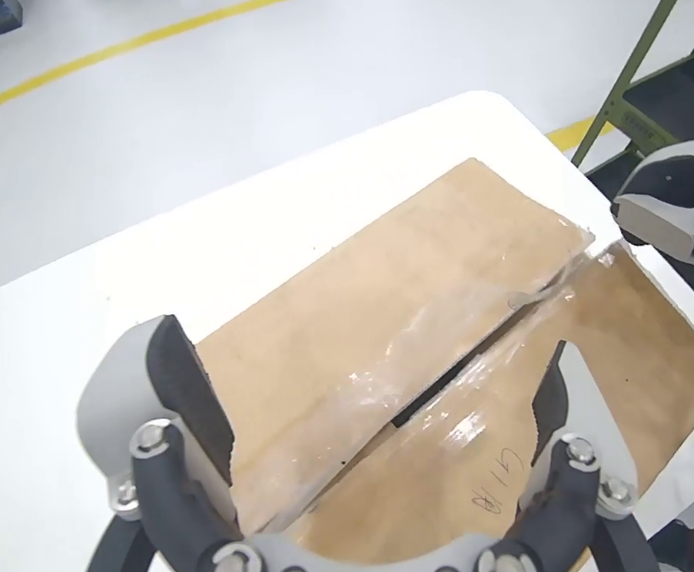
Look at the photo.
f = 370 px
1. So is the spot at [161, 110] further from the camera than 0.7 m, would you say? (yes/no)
yes
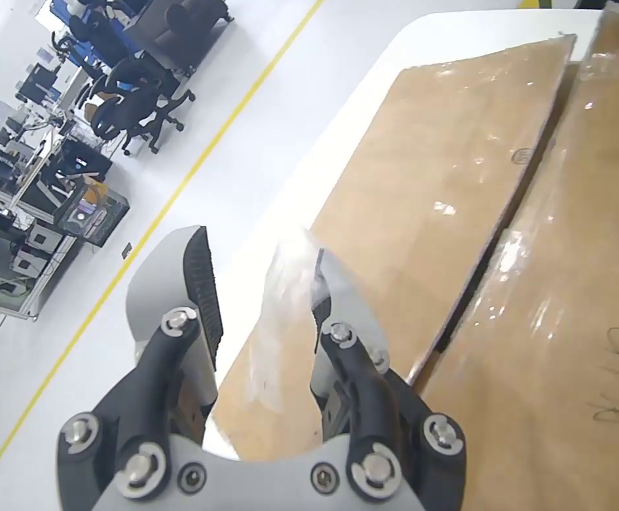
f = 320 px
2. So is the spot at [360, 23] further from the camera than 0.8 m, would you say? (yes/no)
yes
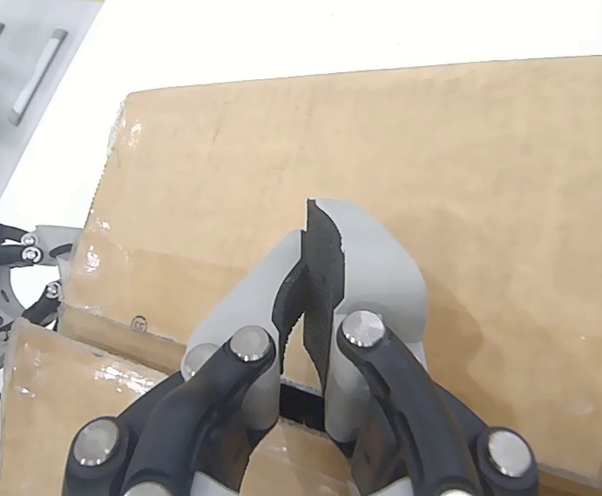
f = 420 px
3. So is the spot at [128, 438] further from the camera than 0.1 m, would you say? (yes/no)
no
